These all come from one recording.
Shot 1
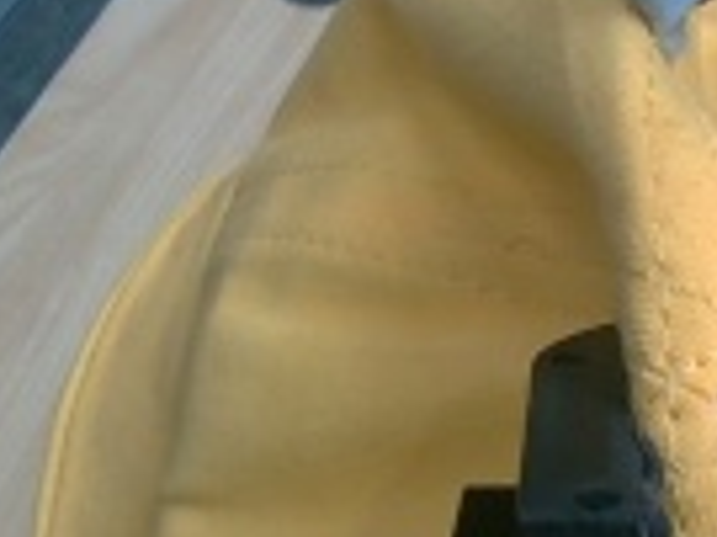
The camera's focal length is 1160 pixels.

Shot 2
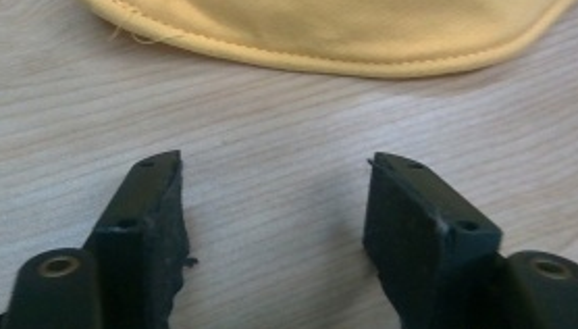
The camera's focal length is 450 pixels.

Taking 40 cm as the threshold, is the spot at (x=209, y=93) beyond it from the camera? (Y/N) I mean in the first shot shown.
Y

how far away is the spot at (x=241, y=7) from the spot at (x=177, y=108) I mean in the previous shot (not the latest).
around 6.6 cm

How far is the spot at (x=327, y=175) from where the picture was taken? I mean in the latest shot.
around 12.0 cm

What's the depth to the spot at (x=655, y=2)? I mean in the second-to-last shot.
around 9.7 cm

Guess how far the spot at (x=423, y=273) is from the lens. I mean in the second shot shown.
around 7.6 cm

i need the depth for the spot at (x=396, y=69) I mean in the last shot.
around 13.1 cm

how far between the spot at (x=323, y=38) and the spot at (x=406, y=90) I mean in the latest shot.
around 2.9 cm

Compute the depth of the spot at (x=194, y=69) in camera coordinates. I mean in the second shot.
around 13.1 cm

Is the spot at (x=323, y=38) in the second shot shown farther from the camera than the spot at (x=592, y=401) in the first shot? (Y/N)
Y

